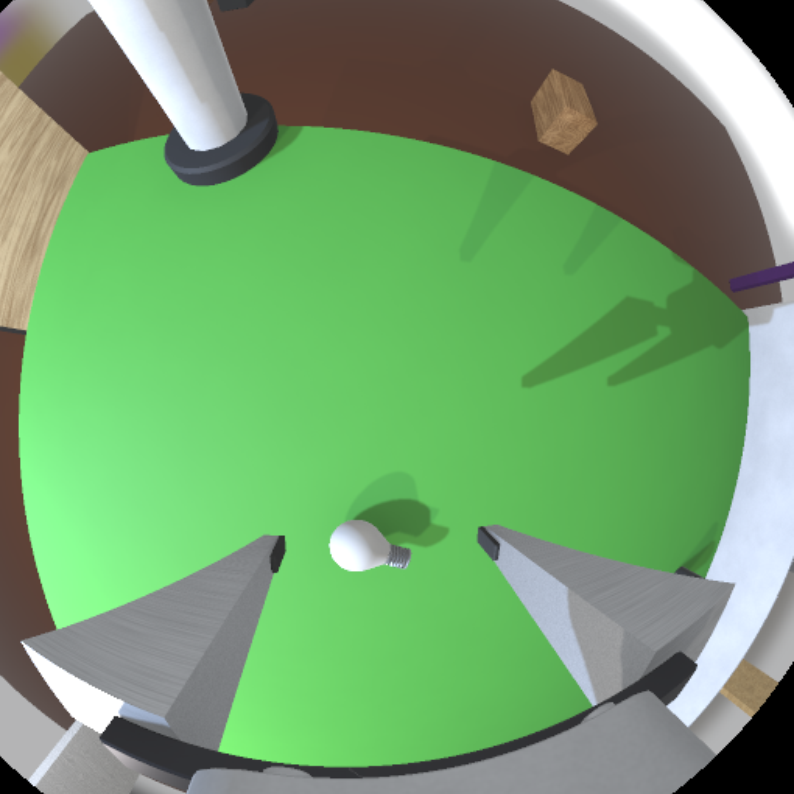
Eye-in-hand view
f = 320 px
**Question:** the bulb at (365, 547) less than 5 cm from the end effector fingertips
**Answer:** Nope.

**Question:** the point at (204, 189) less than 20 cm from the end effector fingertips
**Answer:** Nope.

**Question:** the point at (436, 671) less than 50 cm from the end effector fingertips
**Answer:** Yep.

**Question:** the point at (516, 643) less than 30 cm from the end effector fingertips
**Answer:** Yep.

